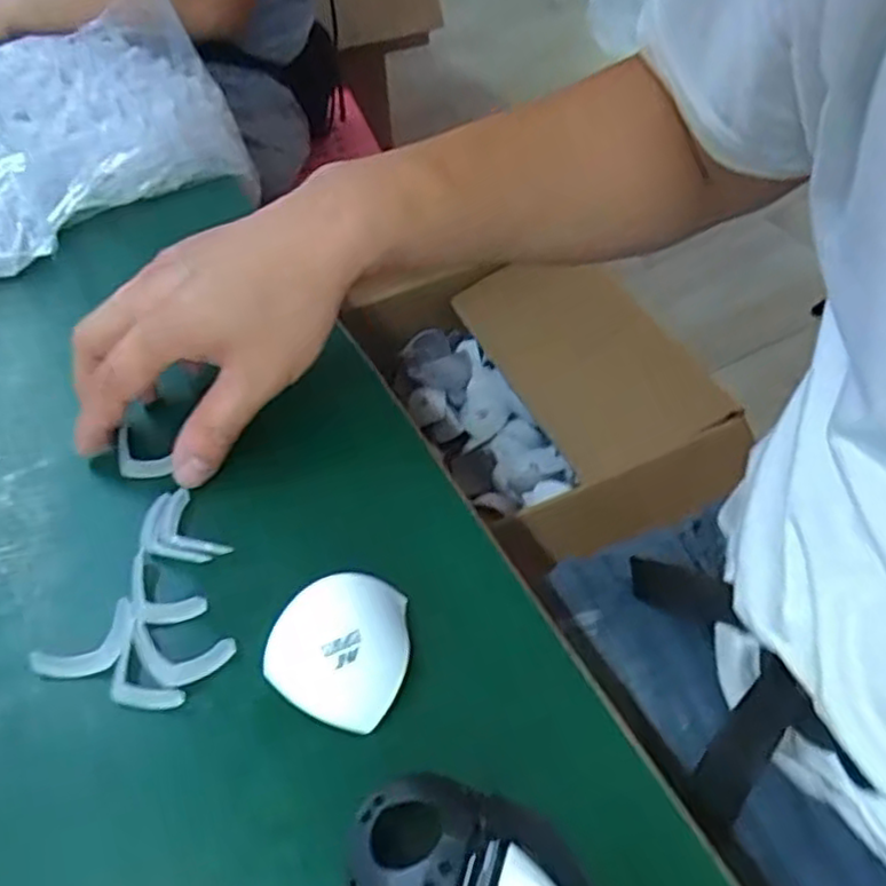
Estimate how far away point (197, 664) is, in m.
0.335
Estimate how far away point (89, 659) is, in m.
0.336
